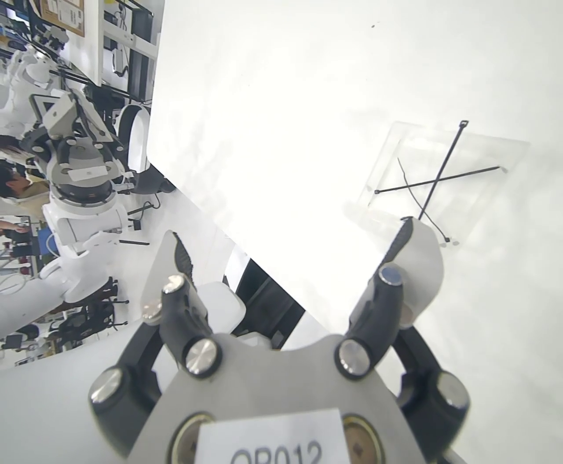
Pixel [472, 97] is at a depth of 179 millimetres.
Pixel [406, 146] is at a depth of 213 millimetres.
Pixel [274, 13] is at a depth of 291 millimetres.
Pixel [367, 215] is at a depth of 242 millimetres.
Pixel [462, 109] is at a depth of 184 millimetres.
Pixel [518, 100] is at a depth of 162 millimetres.
